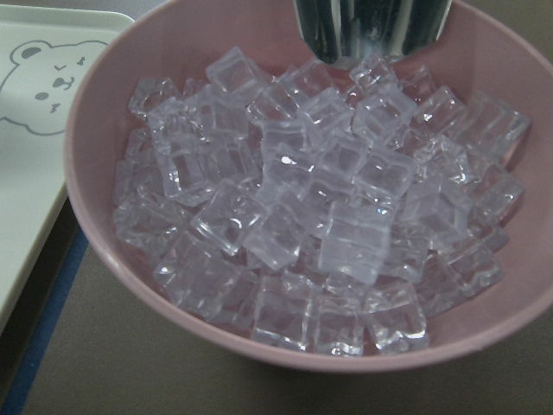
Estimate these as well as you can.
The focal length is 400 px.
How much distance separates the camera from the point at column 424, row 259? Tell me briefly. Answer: The camera sees the point at column 424, row 259 at a depth of 17.2 cm.
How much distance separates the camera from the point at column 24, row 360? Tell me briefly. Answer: The camera sees the point at column 24, row 360 at a depth of 19.5 cm.
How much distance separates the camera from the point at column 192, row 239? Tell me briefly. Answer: The camera sees the point at column 192, row 239 at a depth of 16.2 cm.
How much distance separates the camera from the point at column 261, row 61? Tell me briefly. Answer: The camera sees the point at column 261, row 61 at a depth of 22.9 cm.
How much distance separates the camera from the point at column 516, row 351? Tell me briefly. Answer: The camera sees the point at column 516, row 351 at a depth of 20.0 cm.
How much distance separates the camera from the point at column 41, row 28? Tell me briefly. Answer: The camera sees the point at column 41, row 28 at a depth of 33.7 cm.
